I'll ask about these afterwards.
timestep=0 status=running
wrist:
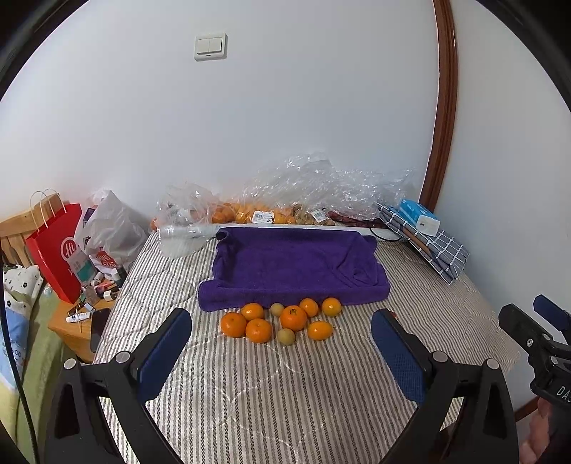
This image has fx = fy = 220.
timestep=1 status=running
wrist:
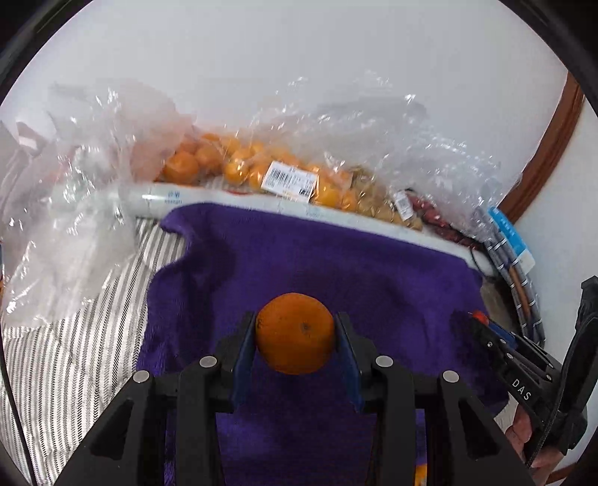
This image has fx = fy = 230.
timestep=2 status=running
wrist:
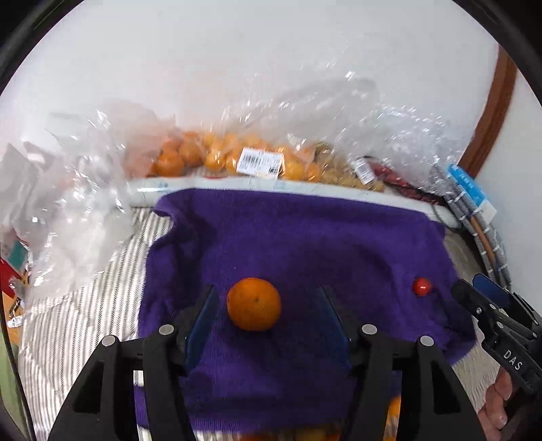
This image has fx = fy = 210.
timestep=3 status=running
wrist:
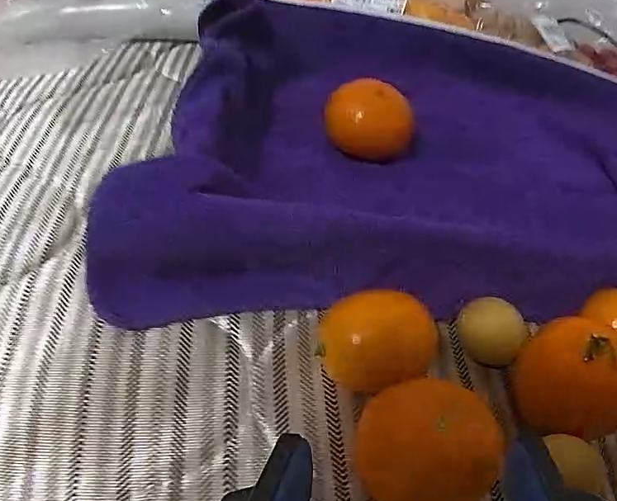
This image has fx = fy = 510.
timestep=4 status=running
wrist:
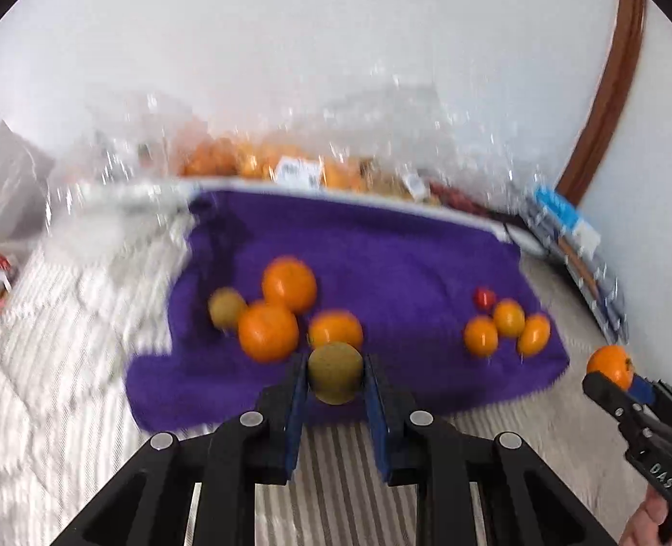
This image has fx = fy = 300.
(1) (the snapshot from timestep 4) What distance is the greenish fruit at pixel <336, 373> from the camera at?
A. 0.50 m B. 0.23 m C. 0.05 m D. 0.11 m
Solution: D.
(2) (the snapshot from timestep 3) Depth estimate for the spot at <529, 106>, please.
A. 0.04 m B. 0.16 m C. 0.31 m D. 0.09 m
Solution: C.
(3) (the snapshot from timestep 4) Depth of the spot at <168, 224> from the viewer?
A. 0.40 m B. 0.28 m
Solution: B.
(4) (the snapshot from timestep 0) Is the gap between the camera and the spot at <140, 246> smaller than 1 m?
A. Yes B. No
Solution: A.
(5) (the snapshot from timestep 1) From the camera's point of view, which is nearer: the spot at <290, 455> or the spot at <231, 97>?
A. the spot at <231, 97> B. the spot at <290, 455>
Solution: B.
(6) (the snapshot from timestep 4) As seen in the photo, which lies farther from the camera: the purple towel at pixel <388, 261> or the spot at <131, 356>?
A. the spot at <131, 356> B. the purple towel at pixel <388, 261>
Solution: B.
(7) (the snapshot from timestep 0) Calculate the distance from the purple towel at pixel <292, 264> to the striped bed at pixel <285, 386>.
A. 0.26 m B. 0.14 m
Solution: A.
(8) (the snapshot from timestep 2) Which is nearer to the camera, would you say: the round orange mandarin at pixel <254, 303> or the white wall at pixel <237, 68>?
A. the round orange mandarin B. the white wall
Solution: A.
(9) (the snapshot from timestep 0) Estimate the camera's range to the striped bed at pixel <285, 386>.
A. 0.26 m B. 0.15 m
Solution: A.
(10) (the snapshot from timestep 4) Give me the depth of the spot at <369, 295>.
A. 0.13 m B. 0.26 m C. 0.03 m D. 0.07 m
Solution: B.
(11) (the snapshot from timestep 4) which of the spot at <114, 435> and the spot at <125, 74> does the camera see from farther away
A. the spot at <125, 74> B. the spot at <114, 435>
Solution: A.
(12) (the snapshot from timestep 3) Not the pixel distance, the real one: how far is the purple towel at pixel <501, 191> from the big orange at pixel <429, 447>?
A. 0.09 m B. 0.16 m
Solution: B.
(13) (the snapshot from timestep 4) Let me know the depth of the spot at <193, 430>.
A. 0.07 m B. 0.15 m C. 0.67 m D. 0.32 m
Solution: B.
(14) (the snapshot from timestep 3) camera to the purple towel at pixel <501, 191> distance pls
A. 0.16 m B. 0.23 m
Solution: B.
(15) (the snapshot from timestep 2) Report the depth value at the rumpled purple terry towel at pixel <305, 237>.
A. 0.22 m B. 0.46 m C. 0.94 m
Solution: A.
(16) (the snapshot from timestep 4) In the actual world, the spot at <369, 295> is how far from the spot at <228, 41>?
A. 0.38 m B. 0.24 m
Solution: A.
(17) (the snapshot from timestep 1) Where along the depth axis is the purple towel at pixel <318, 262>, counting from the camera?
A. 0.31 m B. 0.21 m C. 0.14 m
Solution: B.
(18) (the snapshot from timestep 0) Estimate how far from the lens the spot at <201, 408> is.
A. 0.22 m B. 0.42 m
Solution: A.
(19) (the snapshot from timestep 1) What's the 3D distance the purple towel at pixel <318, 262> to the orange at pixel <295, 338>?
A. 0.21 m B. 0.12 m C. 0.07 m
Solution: B.
